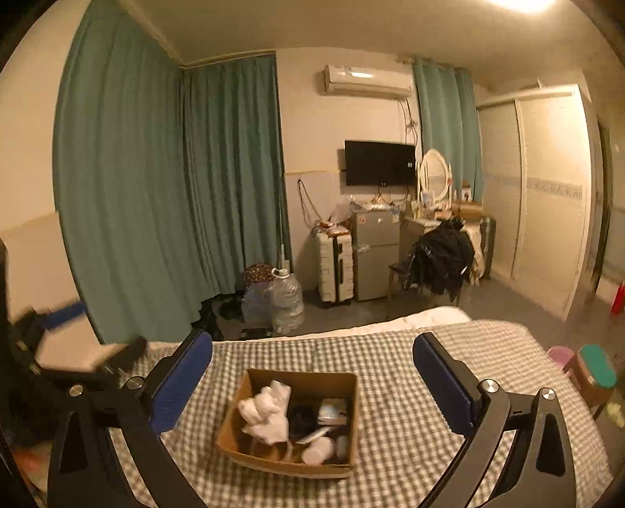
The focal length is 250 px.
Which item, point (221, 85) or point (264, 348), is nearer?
point (264, 348)

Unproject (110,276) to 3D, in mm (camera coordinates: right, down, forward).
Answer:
(-1025, 103, 930)

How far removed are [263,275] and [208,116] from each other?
163.2 centimetres

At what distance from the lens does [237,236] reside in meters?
2.288

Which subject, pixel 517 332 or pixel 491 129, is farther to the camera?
pixel 491 129

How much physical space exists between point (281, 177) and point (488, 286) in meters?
2.386

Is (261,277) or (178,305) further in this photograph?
(261,277)

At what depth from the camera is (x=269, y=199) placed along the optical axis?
2212mm

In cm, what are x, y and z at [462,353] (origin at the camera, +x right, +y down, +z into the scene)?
(41.2, 26.9, 54.0)

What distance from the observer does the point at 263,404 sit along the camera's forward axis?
1.175ft

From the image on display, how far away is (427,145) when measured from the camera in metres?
2.159

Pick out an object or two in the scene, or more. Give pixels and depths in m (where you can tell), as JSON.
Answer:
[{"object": "stool", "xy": [592, 372]}, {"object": "white cloth", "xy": [266, 412], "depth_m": 0.355}]

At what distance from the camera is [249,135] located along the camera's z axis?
6.680ft

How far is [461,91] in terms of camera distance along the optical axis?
6.605 feet

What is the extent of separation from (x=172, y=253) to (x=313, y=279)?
1364 mm

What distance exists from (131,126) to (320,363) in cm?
170.5

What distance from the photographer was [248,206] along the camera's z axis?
2233 millimetres

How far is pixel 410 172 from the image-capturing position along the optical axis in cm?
221.4
